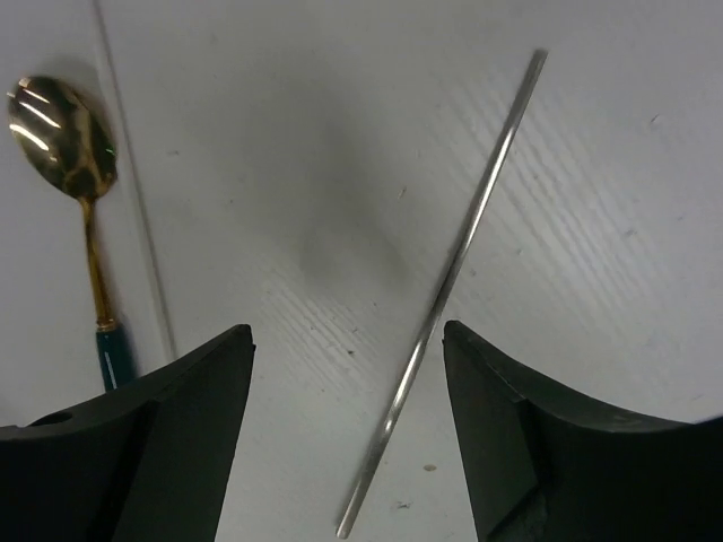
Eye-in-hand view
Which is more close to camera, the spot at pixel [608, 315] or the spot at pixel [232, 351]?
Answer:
spot at pixel [232, 351]
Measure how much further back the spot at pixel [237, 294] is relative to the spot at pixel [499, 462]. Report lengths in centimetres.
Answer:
10
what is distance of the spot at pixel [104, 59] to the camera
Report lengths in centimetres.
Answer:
16
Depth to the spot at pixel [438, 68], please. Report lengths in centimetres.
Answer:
16
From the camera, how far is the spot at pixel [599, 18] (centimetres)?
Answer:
15
